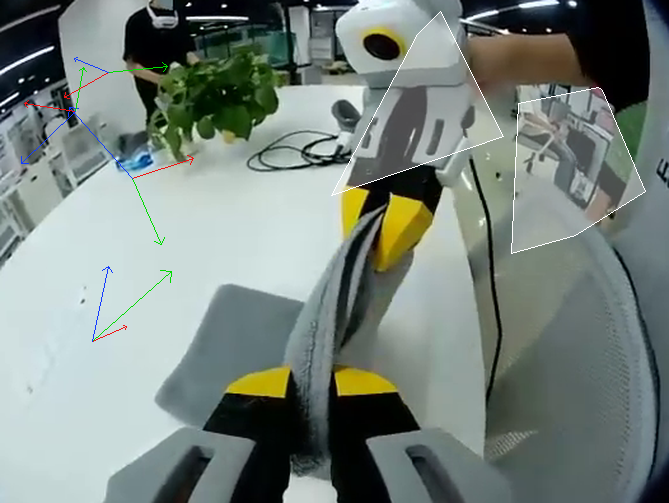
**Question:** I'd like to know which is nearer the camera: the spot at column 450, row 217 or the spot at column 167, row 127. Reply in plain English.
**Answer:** The spot at column 450, row 217 sits closer.

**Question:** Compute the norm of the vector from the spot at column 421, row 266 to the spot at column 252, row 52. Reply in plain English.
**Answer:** About 631 mm apart.

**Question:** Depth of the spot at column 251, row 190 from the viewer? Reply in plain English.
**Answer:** Somewhere near 527 mm.

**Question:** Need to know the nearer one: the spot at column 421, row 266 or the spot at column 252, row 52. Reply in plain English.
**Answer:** The nearer one is the spot at column 421, row 266.

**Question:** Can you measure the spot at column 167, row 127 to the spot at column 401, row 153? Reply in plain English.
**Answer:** Just about 639 mm.

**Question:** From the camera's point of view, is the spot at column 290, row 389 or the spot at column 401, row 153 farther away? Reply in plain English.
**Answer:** The spot at column 401, row 153, by depth.

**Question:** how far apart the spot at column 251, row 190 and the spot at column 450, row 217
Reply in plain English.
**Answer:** The distance is about 395 mm.

